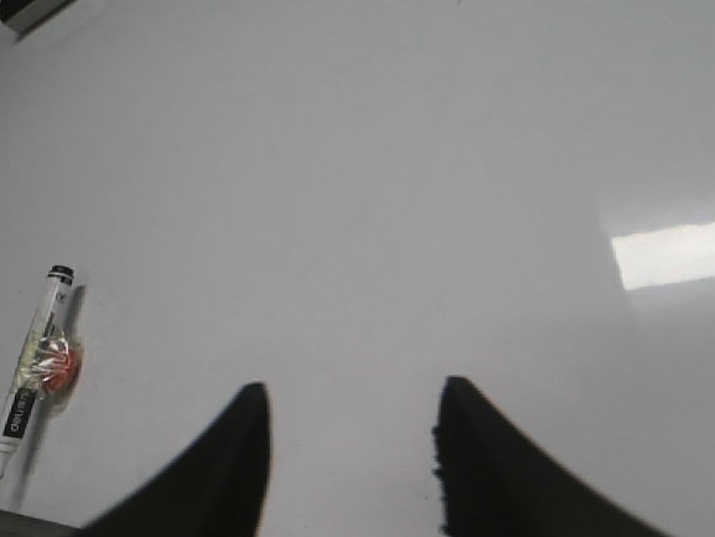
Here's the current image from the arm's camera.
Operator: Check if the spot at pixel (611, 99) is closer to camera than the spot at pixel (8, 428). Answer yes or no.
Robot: yes
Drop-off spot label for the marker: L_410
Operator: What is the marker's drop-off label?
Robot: The marker's drop-off label is L_410.
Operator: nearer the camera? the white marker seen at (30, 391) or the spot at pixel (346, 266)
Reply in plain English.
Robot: The closer one is the spot at pixel (346, 266).
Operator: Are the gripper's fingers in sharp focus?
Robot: No, the gripper's fingers look blurry.
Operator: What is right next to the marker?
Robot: A red item in clear wrapping
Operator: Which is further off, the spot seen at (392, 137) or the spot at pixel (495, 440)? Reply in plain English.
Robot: The spot seen at (392, 137) is more distant.
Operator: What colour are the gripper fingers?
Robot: Black
